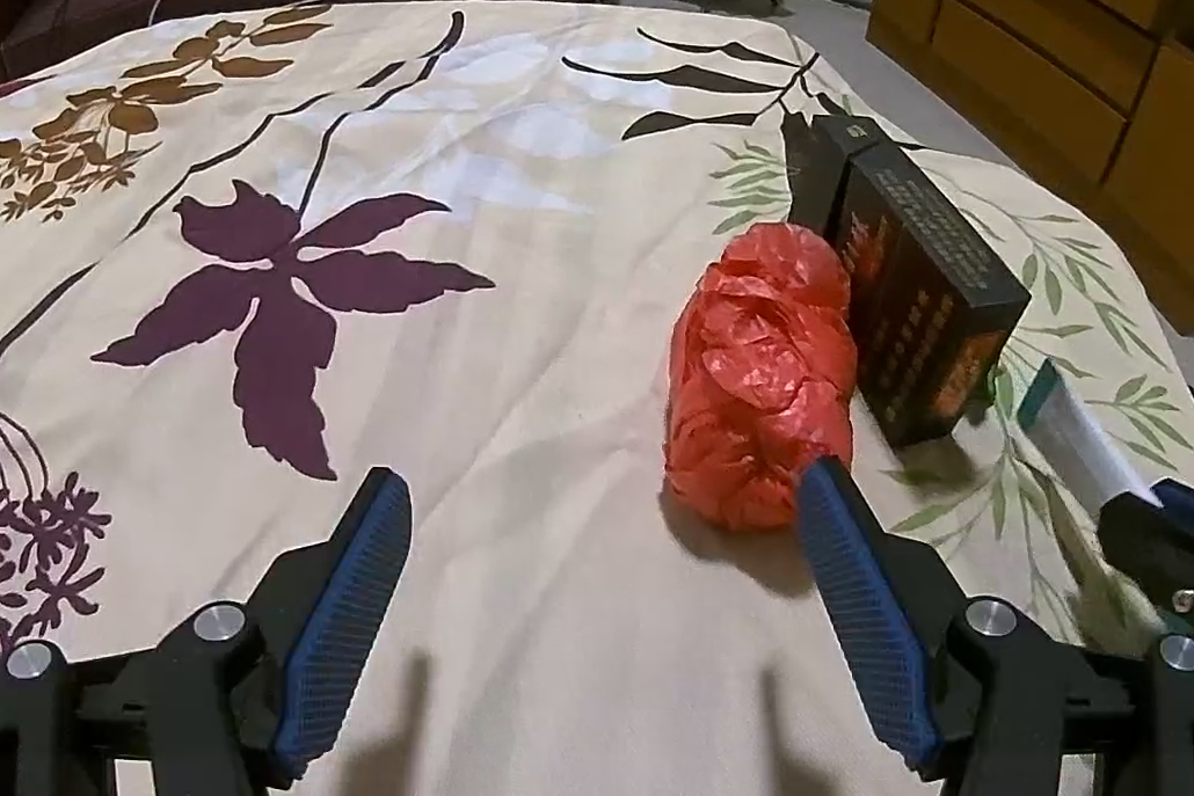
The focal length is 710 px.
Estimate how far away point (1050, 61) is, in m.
1.306
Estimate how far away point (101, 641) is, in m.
0.119
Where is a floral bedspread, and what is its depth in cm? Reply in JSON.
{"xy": [80, 344], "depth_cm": 18.4}
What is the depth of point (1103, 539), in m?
0.129
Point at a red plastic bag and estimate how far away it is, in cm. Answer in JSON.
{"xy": [763, 355], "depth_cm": 14.8}
